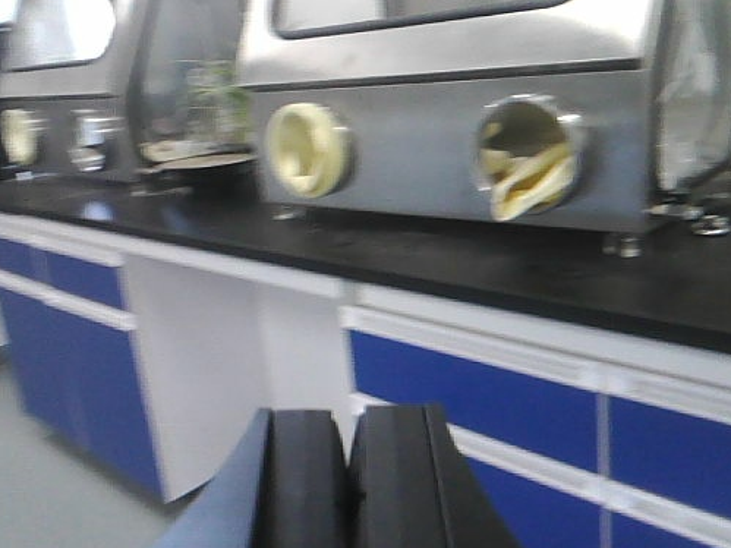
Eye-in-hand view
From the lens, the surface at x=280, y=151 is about 1198 mm away.
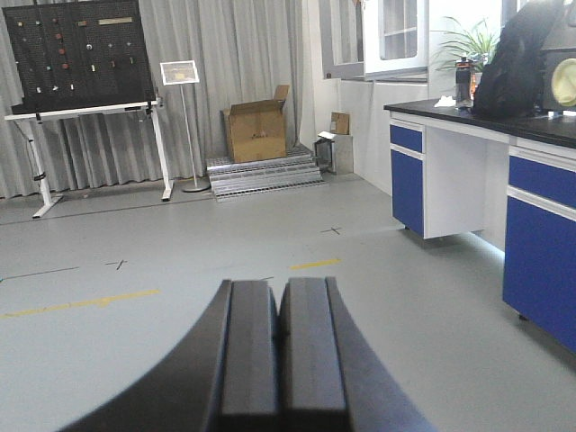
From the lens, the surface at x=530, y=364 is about 1478 mm away.
